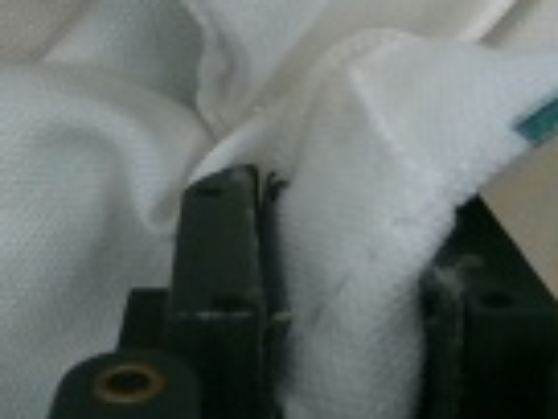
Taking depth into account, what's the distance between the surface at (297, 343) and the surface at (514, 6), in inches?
They're about 4 inches apart.
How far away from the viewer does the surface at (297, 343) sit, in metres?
Around 0.10 metres.
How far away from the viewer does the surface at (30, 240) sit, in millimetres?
The camera is 121 millimetres from the surface at (30, 240).
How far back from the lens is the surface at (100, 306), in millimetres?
Roughly 130 millimetres.
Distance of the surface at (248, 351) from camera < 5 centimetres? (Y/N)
N
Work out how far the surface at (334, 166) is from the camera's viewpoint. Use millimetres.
Looks like 104 millimetres.
